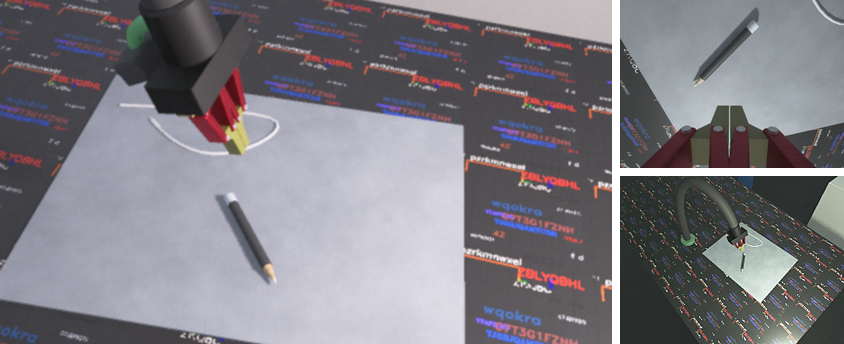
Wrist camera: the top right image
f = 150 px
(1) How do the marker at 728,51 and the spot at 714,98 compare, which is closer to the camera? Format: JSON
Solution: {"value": "marker at 728,51"}
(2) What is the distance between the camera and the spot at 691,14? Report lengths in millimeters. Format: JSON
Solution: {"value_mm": 188}
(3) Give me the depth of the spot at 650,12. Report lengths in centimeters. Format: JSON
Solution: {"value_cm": 18.1}
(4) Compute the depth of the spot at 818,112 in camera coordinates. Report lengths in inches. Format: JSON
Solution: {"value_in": 12.7}
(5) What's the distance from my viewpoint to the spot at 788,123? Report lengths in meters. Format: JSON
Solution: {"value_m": 0.330}
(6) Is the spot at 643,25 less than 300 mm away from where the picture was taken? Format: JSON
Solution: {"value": true}
